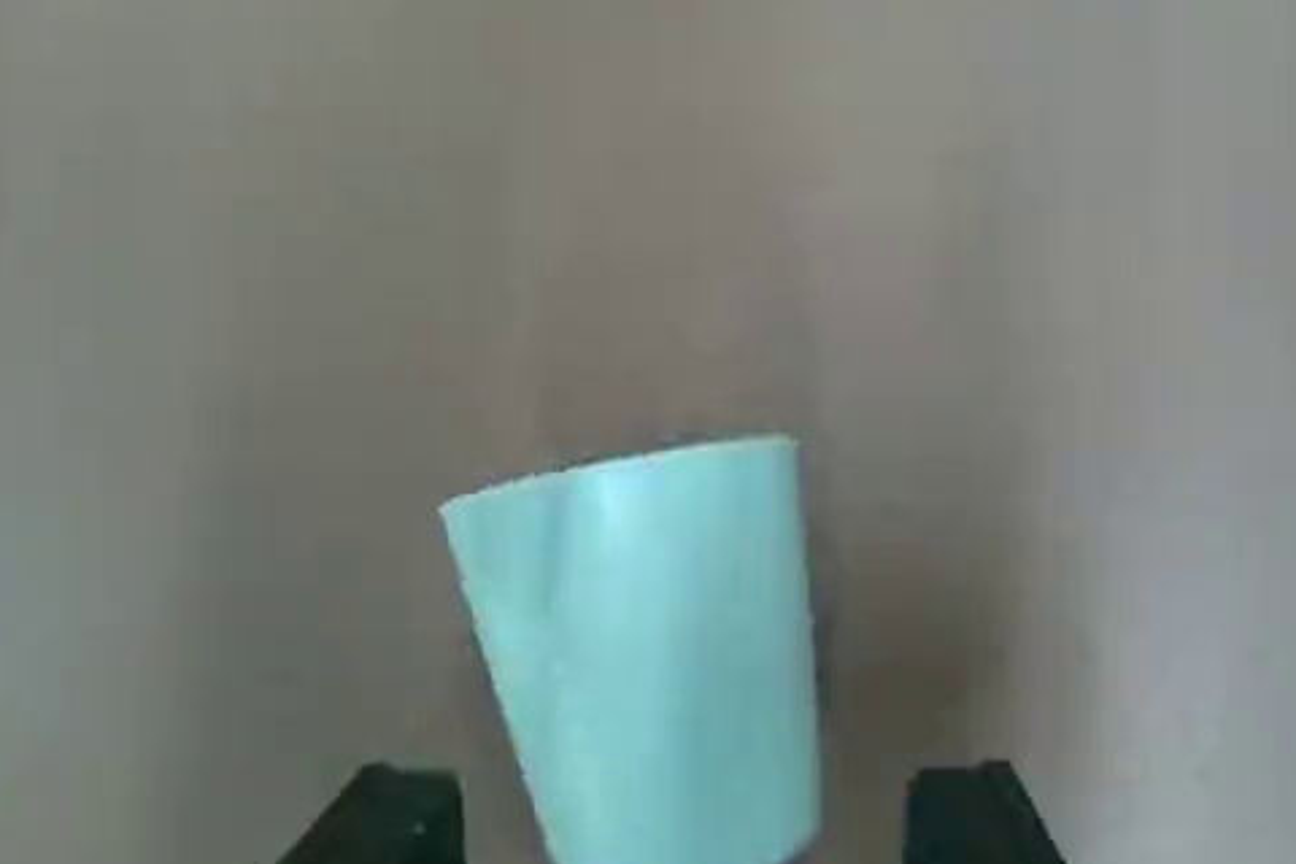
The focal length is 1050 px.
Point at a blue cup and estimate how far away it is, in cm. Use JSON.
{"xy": [633, 587], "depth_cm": 19.4}
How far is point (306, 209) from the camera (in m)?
0.292
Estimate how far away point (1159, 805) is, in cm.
22.9
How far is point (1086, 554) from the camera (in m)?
0.239
